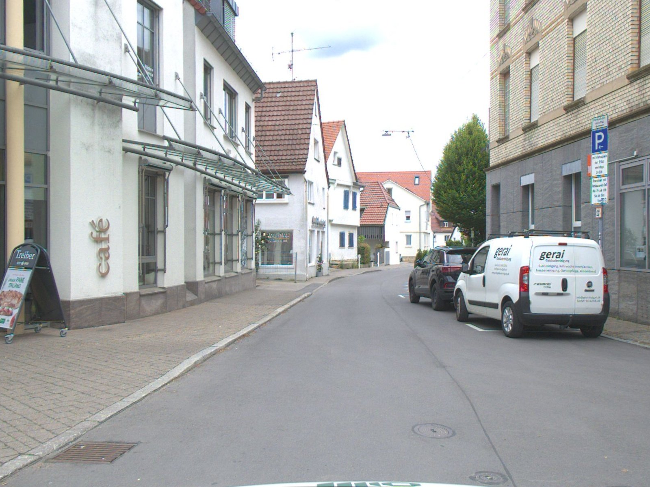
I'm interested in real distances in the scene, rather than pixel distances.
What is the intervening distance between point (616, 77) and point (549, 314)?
6.12m

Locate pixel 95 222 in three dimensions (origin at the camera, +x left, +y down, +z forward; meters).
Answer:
(4.09, -0.36, 11.76)

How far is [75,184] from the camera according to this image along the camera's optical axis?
446 inches

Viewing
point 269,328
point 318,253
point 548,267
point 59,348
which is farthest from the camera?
point 318,253

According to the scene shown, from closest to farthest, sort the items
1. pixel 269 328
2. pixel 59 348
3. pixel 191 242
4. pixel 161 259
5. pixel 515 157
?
pixel 59 348, pixel 269 328, pixel 161 259, pixel 191 242, pixel 515 157

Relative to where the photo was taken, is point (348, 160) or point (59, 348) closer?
point (59, 348)

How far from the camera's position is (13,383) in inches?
286

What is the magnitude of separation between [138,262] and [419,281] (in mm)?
7972

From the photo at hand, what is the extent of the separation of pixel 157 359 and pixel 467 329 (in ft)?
20.1

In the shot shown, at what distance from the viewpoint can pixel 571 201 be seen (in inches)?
651

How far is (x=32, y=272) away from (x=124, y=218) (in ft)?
10.0

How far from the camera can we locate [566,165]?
53.6 feet

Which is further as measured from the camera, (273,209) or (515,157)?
(273,209)

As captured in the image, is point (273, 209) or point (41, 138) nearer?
point (41, 138)

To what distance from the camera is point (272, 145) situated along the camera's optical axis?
105 ft

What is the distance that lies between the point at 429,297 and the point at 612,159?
6.73 m

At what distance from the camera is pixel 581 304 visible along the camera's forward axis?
11.0 metres

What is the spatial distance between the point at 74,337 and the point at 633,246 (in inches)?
434

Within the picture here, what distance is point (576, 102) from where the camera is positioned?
50.9 ft

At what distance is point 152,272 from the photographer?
1454 cm

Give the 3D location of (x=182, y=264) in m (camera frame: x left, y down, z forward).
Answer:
(3.36, 0.47, 15.54)

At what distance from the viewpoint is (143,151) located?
13559 millimetres

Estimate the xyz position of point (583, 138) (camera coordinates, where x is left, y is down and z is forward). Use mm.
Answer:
(-6129, -2387, 15475)
